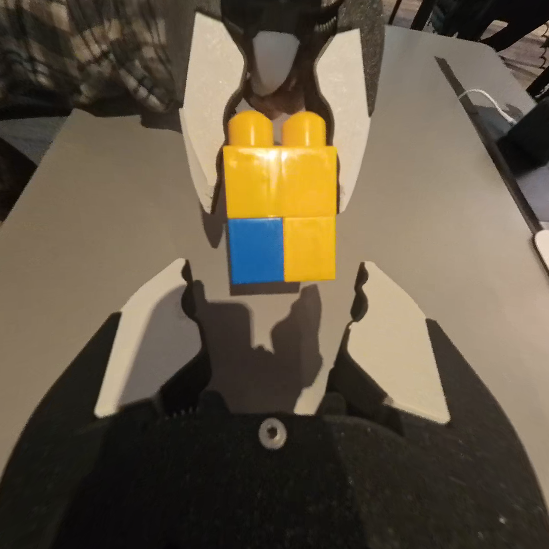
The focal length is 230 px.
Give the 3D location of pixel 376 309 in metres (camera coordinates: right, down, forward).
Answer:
(0.039, 0.014, 0.089)

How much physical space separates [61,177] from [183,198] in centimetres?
12.4

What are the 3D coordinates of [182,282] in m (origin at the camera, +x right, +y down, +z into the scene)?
(-0.040, 0.003, 0.101)

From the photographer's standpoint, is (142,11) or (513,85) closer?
(142,11)

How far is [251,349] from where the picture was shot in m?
0.19

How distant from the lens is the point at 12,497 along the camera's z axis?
0.04 meters

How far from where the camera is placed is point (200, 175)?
13.4 centimetres

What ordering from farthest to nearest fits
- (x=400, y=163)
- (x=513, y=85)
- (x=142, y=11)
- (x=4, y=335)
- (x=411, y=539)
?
(x=513, y=85)
(x=400, y=163)
(x=142, y=11)
(x=4, y=335)
(x=411, y=539)

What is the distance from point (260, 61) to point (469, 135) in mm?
409

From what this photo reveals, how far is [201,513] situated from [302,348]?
16.4cm

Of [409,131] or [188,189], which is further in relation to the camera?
[409,131]

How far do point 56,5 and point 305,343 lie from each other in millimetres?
369

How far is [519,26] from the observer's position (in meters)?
1.56

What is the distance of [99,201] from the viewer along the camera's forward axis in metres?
0.23

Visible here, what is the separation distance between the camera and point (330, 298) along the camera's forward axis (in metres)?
0.22

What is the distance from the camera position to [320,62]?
0.401ft

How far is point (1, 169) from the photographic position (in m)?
0.27
